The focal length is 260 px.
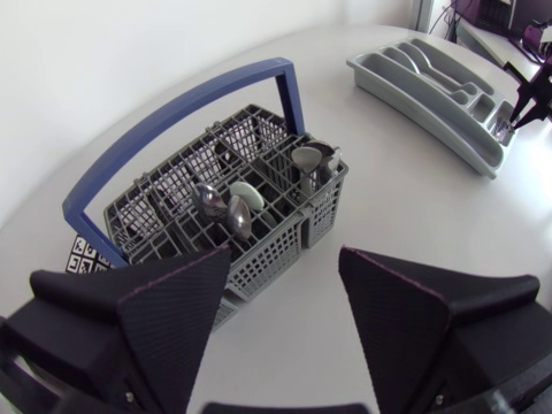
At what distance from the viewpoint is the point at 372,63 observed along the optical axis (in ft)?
1.540

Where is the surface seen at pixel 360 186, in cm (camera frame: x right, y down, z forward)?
(12.1, -2.8, 36.1)

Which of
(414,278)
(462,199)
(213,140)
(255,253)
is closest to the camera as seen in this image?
(414,278)

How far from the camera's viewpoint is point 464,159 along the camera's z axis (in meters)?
0.359

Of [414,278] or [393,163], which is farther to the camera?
[393,163]

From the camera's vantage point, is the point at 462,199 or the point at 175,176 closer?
the point at 175,176

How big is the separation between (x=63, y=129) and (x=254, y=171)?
0.526 metres

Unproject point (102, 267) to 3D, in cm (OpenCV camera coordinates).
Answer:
(-22.9, 8.4, 28.5)

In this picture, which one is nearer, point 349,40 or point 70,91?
point 70,91

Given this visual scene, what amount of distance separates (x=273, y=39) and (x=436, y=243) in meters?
0.675

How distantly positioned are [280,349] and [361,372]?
0.318ft

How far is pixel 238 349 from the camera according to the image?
0.880 ft

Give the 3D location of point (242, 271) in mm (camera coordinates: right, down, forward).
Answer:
(-29, 56, 216)

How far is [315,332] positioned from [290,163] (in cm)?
18.9

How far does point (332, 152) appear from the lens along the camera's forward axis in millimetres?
221

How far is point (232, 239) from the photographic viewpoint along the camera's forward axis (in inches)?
8.11

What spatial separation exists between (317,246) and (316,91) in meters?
0.328

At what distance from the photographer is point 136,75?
484 millimetres

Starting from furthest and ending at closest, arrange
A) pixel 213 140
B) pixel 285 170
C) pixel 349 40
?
pixel 349 40 > pixel 213 140 > pixel 285 170

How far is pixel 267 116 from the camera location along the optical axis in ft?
0.948

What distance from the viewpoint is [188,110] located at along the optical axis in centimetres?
15.5

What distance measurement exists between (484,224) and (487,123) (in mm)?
205

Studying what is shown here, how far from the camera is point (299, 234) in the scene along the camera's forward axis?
0.253m
